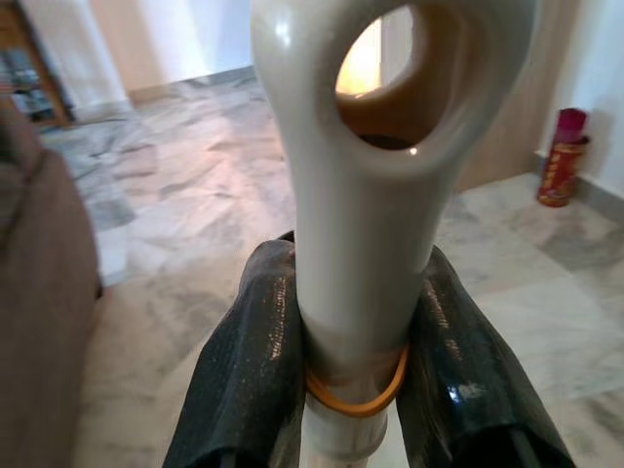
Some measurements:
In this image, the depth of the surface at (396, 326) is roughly 0.064 m.
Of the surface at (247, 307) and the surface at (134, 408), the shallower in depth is the surface at (247, 307).
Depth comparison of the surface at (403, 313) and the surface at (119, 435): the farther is the surface at (119, 435).
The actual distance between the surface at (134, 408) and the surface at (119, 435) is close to 0.060 m.
